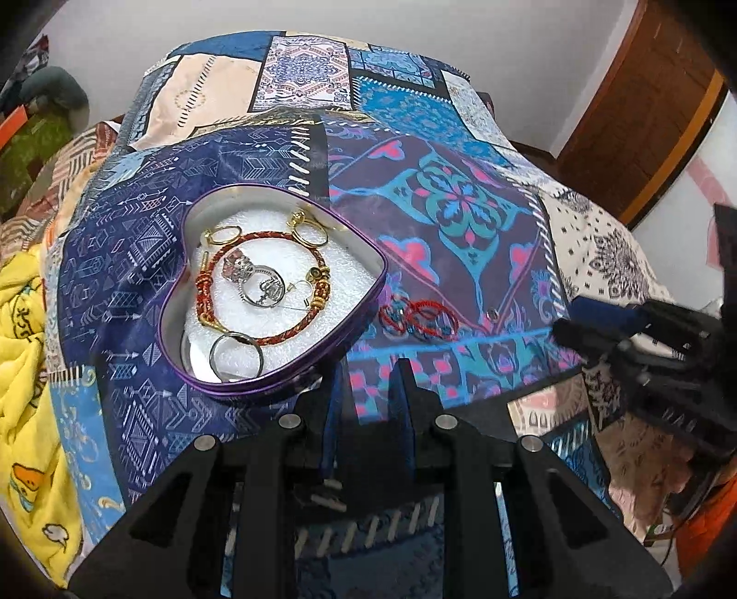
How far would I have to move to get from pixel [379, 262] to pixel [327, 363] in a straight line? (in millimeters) around 50 millimeters
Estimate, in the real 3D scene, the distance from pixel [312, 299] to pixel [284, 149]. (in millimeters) around 117 millimeters
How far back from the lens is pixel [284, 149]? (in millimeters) around 168 millimeters
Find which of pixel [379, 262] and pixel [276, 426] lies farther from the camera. pixel [379, 262]
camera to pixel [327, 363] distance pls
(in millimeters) around 119 millimeters
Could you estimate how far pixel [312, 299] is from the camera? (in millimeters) around 119 millimeters
